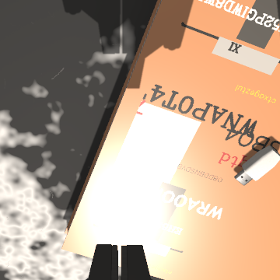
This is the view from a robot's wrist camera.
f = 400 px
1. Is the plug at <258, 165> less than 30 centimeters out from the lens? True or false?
True.
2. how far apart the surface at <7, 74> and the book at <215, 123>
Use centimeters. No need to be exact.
Around 12 centimeters.
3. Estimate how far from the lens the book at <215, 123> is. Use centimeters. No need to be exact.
Around 22 centimeters.
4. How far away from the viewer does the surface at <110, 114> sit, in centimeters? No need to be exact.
Around 23 centimeters.
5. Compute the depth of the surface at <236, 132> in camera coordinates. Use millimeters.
Around 220 millimeters.
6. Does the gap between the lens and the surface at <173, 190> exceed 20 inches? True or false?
False.
